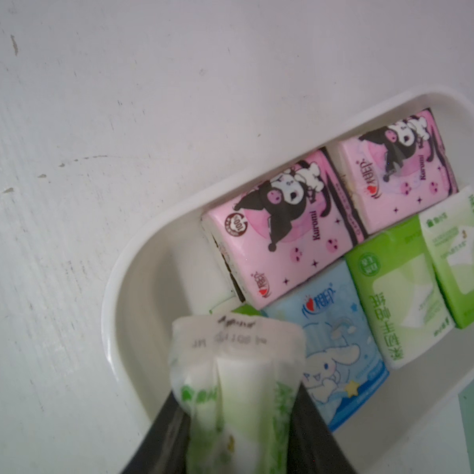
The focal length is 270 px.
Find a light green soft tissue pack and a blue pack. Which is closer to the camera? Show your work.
Light green soft tissue pack: at (250, 402), depth ≈ 6.7 cm
Blue pack: at (345, 369), depth ≈ 14.3 cm
Compare the depths: 6.7 < 14.3
Closer to the camera: light green soft tissue pack
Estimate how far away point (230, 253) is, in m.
0.13
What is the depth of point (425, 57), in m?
0.24
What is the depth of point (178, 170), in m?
0.18
